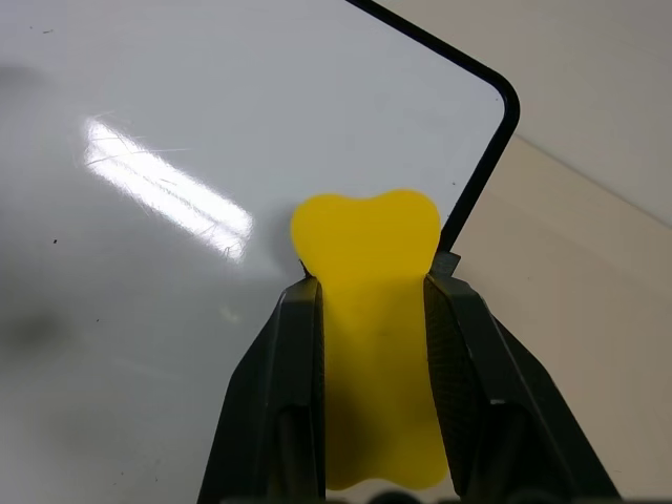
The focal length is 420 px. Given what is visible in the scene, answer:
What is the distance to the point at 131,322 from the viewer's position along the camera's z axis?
11.0 cm

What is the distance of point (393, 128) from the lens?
13.3 centimetres

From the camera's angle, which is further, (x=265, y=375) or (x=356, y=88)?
(x=356, y=88)

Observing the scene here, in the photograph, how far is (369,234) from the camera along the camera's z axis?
0.334 feet

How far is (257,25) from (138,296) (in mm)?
94

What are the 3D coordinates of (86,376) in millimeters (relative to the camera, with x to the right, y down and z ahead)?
(-62, 32, 105)

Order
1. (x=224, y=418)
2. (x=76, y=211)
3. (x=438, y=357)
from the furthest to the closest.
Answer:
(x=76, y=211), (x=438, y=357), (x=224, y=418)

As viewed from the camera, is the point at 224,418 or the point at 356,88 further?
the point at 356,88

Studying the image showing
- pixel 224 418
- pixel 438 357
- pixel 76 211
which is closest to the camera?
pixel 224 418

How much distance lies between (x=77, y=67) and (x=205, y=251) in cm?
7.1

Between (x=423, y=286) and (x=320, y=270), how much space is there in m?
0.025

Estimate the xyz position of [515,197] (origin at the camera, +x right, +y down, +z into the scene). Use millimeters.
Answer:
(63, -18, 141)

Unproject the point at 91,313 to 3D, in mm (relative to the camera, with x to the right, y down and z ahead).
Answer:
(-64, 16, 110)

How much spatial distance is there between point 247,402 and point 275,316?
0.062 feet

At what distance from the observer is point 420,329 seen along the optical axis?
0.321 feet

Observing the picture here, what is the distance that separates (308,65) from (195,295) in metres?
0.081

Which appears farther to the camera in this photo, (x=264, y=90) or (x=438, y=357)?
(x=264, y=90)

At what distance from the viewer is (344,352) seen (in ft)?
0.316

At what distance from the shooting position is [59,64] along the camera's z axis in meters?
0.125

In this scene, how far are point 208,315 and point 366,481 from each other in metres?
0.059

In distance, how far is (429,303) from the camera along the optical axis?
9.4cm

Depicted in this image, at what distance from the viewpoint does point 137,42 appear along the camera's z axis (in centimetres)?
12.9

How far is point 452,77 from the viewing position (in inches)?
5.56
